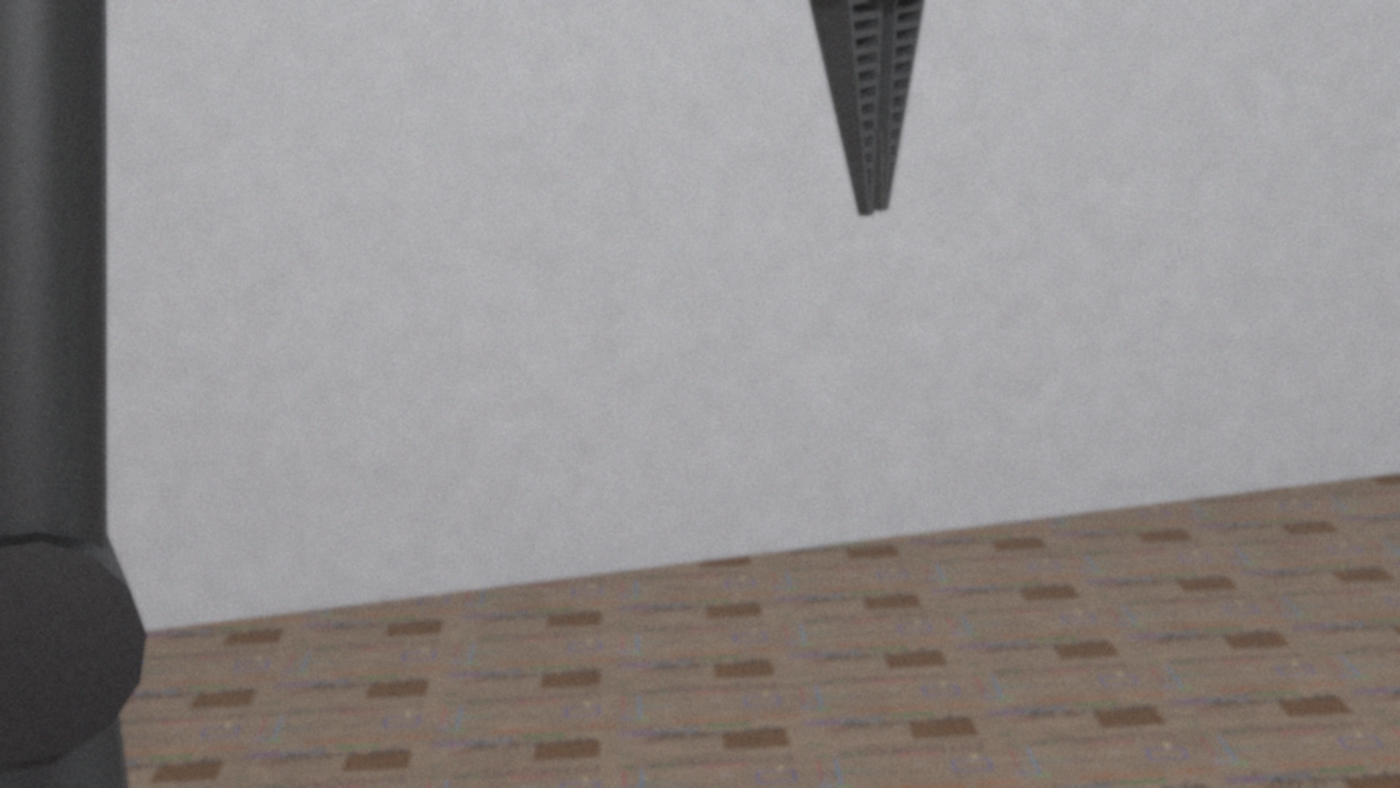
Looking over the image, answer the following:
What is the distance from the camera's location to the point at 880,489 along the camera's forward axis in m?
3.762

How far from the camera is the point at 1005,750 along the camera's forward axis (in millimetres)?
2822

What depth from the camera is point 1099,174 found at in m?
3.735

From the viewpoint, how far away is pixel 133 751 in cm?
295.5

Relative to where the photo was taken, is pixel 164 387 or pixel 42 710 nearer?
pixel 42 710

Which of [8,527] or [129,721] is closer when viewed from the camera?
[8,527]

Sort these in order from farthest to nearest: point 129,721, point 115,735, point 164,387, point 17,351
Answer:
point 164,387
point 129,721
point 115,735
point 17,351

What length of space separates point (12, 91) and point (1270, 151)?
3439 millimetres

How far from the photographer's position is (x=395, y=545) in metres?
3.543

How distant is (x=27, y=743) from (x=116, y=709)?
3.1 centimetres

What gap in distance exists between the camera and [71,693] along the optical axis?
27.37 inches

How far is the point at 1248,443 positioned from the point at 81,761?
3.481 m

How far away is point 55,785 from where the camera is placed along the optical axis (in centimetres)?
71.3

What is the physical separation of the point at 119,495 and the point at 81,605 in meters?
2.820

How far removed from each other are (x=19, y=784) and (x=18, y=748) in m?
0.023

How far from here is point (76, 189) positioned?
67.9cm

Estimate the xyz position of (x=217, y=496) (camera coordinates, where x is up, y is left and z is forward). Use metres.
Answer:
(-0.177, 0.832, 3.443)

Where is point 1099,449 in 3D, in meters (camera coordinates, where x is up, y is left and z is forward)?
(-0.107, -0.773, 3.862)

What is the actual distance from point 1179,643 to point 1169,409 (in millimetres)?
797

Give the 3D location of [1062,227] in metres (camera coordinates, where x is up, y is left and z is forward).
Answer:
(0.312, -0.679, 3.740)

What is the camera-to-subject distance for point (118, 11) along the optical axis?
322.9 cm

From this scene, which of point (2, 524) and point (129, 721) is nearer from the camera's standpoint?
point (2, 524)

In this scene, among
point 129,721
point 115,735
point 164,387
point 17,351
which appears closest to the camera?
point 17,351
